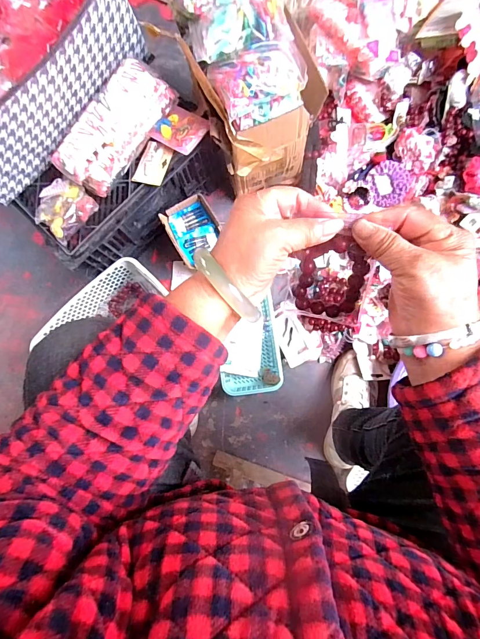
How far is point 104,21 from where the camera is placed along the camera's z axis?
522 millimetres

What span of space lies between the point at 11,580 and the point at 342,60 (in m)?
0.997

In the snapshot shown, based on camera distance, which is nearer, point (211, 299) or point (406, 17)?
point (211, 299)

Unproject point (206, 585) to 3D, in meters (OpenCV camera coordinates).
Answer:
(-0.017, 0.135, 0.172)

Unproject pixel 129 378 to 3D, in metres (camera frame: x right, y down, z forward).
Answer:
(-0.079, 0.043, 0.242)

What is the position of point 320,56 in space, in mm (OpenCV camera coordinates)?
(185, -603, 774)

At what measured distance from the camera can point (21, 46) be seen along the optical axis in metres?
0.510

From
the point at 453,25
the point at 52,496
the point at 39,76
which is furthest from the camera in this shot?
the point at 453,25

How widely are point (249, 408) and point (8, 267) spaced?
2.285 ft

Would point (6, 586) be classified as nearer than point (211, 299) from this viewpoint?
Yes

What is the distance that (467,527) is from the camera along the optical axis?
24.1 cm

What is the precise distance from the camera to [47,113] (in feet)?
1.795

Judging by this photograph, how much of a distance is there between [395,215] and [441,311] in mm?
79

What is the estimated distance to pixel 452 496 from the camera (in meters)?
0.246

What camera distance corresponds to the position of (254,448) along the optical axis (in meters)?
0.744

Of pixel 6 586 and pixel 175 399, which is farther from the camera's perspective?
pixel 175 399

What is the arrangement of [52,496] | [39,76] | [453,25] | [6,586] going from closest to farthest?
[6,586], [52,496], [39,76], [453,25]

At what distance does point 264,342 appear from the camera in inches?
29.99

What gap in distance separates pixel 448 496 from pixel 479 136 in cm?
79.4

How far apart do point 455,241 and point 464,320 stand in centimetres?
5.7

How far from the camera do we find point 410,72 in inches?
30.90

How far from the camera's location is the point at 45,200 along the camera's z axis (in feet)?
2.033

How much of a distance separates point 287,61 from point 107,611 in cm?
67.7
